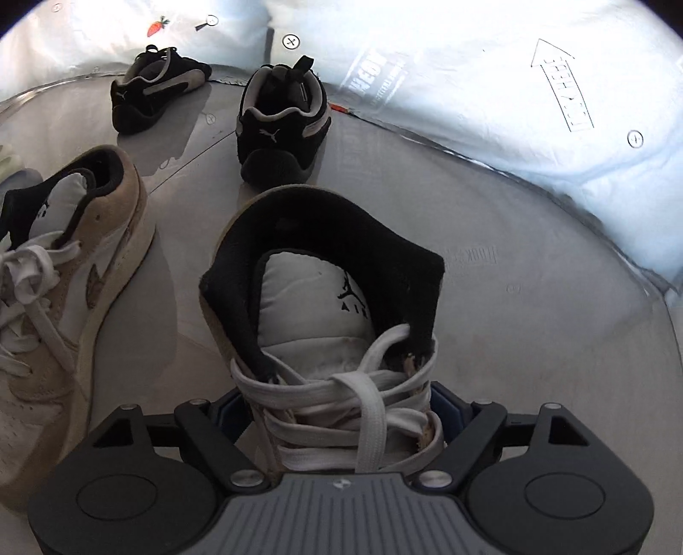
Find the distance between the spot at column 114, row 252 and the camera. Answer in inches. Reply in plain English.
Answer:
Along the camera's viewing axis, the spot at column 114, row 252 is 6.5 inches out.
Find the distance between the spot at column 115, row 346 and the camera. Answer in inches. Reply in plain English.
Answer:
Along the camera's viewing axis, the spot at column 115, row 346 is 7.1 inches out.
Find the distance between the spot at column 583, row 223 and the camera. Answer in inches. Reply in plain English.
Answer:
Along the camera's viewing axis, the spot at column 583, row 223 is 16.3 inches out.
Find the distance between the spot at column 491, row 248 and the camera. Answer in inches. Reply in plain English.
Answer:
Along the camera's viewing axis, the spot at column 491, row 248 is 12.0 inches out.
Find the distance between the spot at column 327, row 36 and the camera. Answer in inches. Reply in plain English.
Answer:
Along the camera's viewing axis, the spot at column 327, row 36 is 14.0 inches out.
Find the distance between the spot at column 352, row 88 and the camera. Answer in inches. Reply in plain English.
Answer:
Along the camera's viewing axis, the spot at column 352, row 88 is 16.5 inches out.
